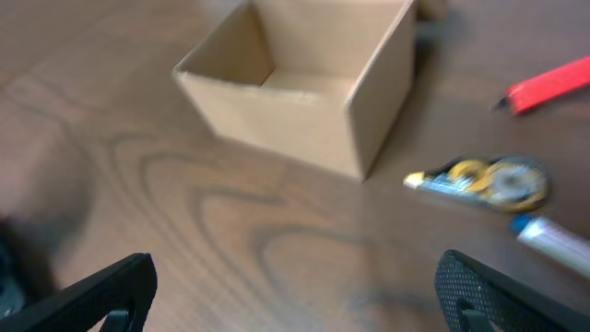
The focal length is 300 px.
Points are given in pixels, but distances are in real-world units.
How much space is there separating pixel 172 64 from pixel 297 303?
454mm

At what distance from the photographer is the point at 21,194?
0.421 meters

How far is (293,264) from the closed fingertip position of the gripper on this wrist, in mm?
161

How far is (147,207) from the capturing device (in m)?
0.335

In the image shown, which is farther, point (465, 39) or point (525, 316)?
point (465, 39)

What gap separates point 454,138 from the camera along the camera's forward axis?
0.901 feet

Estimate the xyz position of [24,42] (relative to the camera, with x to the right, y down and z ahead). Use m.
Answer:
(-0.768, -0.349, 0.850)

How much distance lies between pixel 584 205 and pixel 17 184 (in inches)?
25.65

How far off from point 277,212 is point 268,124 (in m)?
0.083

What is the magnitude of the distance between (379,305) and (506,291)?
16.3cm

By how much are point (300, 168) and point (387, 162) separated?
8.5 centimetres

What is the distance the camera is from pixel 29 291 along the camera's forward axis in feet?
1.024

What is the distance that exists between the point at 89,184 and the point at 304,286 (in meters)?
0.321

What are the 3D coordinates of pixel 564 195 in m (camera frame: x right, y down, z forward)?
(0.202, 0.023, 0.220)

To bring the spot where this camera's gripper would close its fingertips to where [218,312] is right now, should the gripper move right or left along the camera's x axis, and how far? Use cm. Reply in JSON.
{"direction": "left", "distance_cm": 6.0}

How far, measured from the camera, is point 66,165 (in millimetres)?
430

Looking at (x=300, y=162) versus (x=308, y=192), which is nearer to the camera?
(x=308, y=192)

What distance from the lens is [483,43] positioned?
0.335 metres

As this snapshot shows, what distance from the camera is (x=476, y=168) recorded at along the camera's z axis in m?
0.238

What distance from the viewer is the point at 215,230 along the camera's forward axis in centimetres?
29.0

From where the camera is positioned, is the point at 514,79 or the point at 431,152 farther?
the point at 514,79

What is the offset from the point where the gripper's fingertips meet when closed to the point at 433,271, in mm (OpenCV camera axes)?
(103, 43, 121)

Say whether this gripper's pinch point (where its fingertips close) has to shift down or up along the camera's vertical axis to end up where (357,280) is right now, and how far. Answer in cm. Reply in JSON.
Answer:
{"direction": "down", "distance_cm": 5.4}

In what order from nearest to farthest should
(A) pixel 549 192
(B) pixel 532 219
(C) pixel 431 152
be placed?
(B) pixel 532 219
(A) pixel 549 192
(C) pixel 431 152

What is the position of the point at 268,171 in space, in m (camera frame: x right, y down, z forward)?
(-0.025, 0.007, 0.314)

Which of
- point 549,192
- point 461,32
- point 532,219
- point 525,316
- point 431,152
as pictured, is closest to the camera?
point 525,316

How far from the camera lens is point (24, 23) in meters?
0.978
